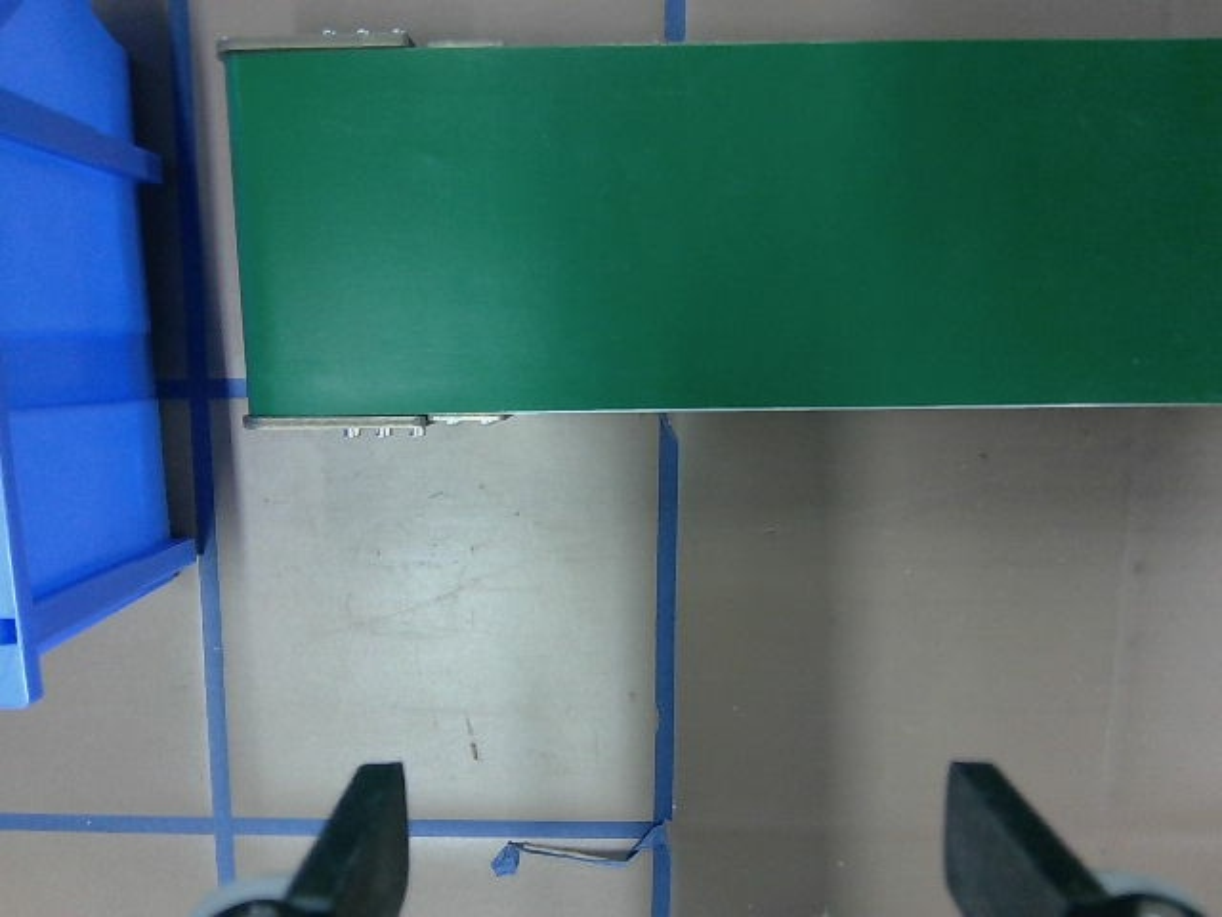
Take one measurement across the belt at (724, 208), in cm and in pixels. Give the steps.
True size ≈ 14.9 cm
Endpoints: (723, 47), (727, 408)
Size in the image = sqrt((727 - 723)^2 + (408 - 47)^2) = 361 px
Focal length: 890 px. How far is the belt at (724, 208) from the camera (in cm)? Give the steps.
Depth = focal length * true size / size in the image = 890 * 14.9 / 361 = 36.7 cm
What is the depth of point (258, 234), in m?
0.373
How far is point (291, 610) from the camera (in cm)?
46.9
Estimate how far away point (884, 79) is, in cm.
36.6
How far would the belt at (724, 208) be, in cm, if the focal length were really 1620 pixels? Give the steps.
Depth = focal length * true size / size in the image = 1620 * 14.9 / 361 = 66.9 cm
